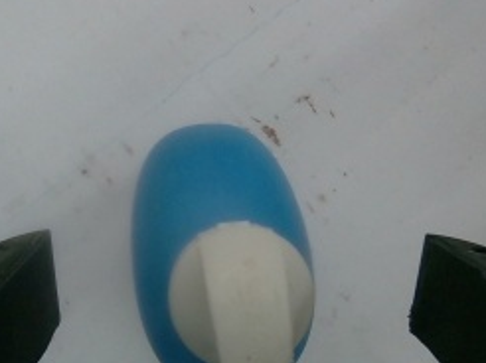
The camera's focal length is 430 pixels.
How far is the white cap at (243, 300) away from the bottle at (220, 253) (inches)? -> Approximately 0.5 in.
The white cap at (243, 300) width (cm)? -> Approximately 3.1 cm.
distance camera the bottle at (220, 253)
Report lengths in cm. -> Approximately 9.1 cm.
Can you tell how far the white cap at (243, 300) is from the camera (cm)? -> Approximately 8.6 cm.
